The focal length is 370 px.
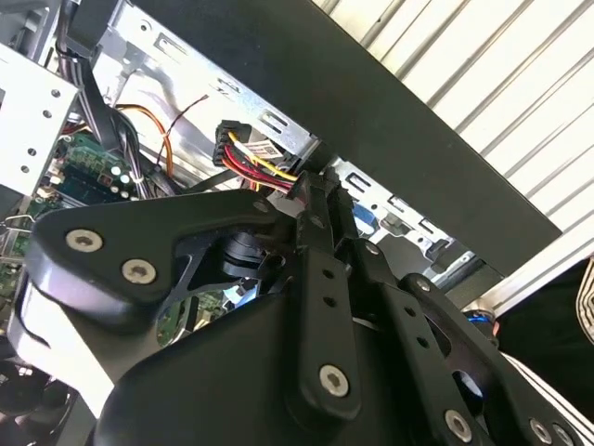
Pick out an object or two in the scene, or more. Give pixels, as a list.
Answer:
- disk wire (266,168)

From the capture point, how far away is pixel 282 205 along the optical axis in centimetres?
13.0

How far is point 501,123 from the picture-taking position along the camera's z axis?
1.106 ft

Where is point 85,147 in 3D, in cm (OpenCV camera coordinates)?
(-17.5, -6.2, 30.6)

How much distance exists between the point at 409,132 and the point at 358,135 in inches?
0.82

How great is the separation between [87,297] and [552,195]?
17.57 inches

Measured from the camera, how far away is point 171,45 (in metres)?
0.128

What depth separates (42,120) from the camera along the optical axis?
148 millimetres

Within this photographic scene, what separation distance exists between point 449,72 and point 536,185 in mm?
164

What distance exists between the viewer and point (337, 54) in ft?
0.427

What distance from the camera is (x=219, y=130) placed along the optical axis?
0.180 metres

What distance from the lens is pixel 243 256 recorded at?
109mm

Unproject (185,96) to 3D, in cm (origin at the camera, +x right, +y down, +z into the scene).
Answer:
(-9.1, -10.3, 30.3)

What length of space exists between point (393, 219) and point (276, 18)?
0.116 metres

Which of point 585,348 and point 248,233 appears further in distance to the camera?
point 585,348

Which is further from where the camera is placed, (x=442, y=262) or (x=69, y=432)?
(x=69, y=432)

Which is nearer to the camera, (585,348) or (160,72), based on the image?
(160,72)

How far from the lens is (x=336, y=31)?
0.414 feet
